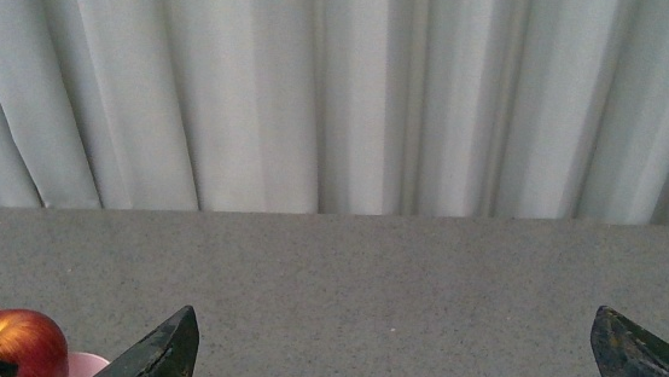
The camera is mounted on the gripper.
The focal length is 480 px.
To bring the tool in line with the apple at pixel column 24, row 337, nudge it left.
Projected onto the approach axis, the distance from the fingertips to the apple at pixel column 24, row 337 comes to 13.4 centimeters.
